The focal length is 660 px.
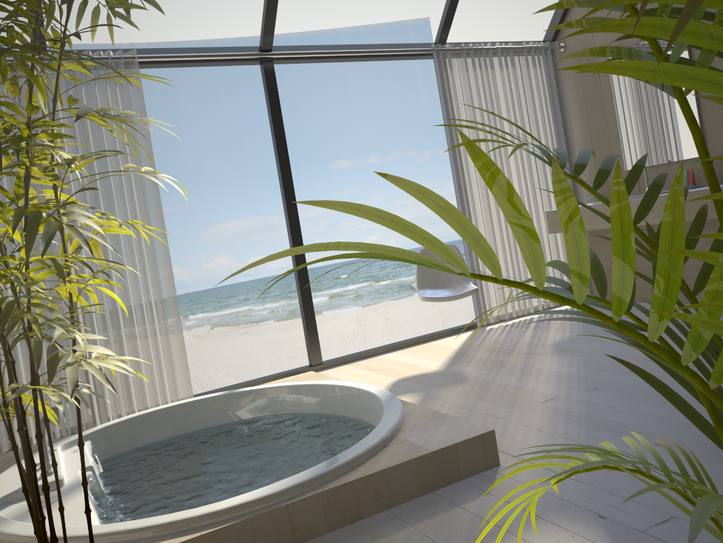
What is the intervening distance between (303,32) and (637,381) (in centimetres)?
1340

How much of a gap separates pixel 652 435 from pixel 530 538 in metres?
0.79

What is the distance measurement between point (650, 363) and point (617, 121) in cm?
232

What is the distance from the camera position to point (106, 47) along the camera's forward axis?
1341cm

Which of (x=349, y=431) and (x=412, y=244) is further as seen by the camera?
(x=412, y=244)

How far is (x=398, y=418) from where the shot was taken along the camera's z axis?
2462 mm

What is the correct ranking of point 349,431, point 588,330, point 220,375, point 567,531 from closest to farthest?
point 567,531 → point 349,431 → point 588,330 → point 220,375

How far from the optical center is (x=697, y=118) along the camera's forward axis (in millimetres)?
4282

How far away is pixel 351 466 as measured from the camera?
2.11 m

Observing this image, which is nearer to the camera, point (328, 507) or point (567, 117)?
point (328, 507)

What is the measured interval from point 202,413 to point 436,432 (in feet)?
4.81

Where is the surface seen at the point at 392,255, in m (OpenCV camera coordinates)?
(0.02, -0.01, 0.52)

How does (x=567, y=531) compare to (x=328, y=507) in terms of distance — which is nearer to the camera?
(x=567, y=531)

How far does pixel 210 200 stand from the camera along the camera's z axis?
14.2 meters

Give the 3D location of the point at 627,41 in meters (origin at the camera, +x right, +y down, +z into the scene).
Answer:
(1.93, -1.66, 4.66)

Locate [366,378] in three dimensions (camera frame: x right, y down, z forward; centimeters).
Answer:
(3, 62, 390)

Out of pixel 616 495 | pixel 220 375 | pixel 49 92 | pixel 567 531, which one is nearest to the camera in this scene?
pixel 567 531

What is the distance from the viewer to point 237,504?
190 cm

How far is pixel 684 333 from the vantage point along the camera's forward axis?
0.85 metres

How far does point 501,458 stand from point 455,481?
0.23 m

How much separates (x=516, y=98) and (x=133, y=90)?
283 centimetres

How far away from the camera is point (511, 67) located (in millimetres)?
4976

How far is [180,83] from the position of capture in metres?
14.0
